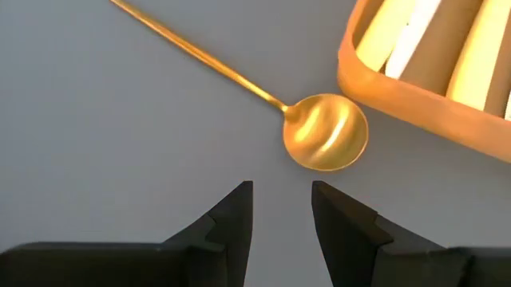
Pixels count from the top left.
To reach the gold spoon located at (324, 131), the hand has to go right.
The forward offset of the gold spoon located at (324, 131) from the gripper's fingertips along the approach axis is 7.2 cm.
